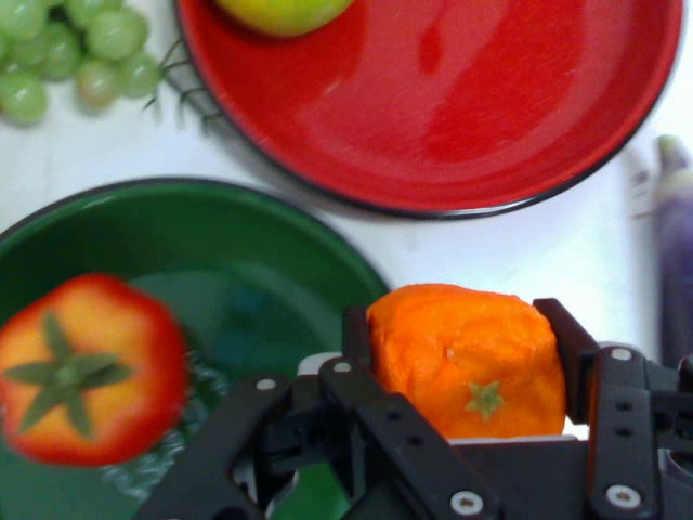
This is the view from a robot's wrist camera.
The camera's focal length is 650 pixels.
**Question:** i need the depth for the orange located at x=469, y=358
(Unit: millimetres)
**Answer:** About 160 millimetres

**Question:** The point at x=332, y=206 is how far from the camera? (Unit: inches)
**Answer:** About 12.2 inches

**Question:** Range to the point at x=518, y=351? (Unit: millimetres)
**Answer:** About 161 millimetres

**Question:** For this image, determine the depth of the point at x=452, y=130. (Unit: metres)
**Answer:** About 0.317 metres

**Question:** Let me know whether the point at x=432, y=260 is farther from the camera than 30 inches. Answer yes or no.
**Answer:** No

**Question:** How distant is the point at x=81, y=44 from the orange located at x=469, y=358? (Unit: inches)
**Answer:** About 9.3 inches

